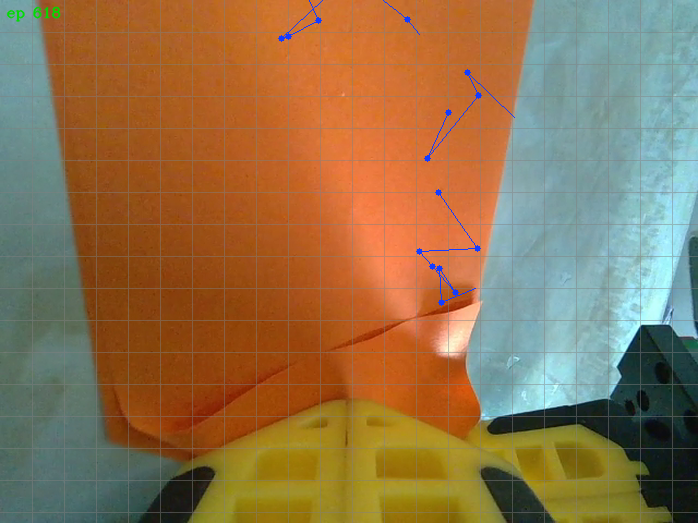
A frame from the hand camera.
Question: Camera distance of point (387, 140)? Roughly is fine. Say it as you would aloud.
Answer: Eighty-three millimetres.

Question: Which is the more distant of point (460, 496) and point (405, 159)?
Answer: Point (405, 159).

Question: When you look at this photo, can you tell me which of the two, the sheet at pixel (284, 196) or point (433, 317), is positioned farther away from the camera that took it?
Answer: Point (433, 317).

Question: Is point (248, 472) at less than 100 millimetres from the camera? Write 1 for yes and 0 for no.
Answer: 1

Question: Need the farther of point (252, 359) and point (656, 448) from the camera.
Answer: Point (656, 448).

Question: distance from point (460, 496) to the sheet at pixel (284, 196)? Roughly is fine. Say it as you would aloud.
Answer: Fifty-one millimetres.

